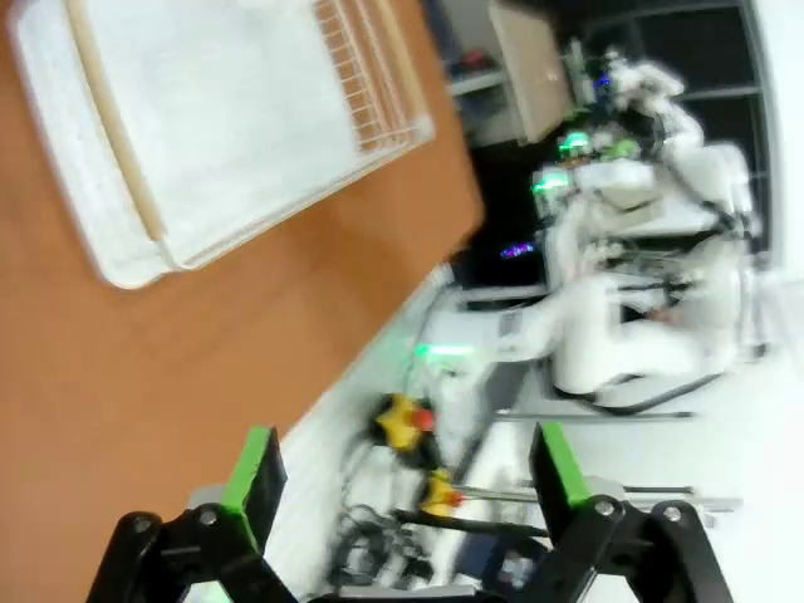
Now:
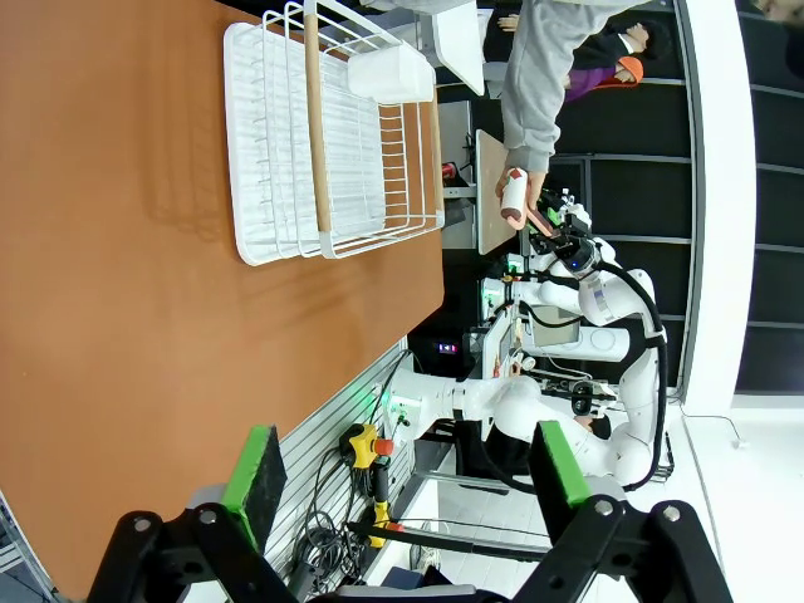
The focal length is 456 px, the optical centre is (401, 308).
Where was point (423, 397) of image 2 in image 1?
[468, 342]
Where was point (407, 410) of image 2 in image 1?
[450, 360]
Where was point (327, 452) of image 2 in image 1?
[353, 436]
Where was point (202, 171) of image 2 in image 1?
[26, 201]
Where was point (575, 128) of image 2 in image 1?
out of view
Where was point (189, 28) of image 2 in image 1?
out of view
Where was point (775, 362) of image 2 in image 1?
out of view
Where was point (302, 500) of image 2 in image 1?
[329, 500]
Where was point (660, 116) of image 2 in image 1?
out of view
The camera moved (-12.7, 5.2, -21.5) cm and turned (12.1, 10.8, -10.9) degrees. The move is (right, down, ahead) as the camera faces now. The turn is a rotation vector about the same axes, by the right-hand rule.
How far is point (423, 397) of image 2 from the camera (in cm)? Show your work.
Same point in image 1: (468, 342)
Lens distortion: small
With the camera's turn undone = (468, 342) rotated by (-12.1, -10.8, 10.9) degrees = (365, 445)
Shift in x = 365 - 423 = -58 px
Pixels from centre = 365 - 401 = -36 px
Depth = (focal length · move right - pixels from centre · move ahead) / shift = (456 · (-12.7) - (-36) · (-21.5)) / (-58) = (-5791.2 - 774) / (-58) = -6565.2 / (-58) = 113.2 cm
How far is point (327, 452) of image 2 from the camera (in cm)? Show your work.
Same point in image 1: (353, 436)
Lens distortion: small
With the camera's turn undone = (353, 436) rotated by (-12.1, -10.8, 10.9) degrees = (218, 535)
Shift in x = 218 - 327 = -109 px
Pixels from centre = 218 - 401 = -183 px
Depth = (focal length · move right - pixels from centre · move ahead) / shift = (456 · (-12.7) - (-183) · (-21.5)) / (-109) = (-5791.2 - 3934.5) / (-109) = -9725.7 / (-109) = 89.2 cm
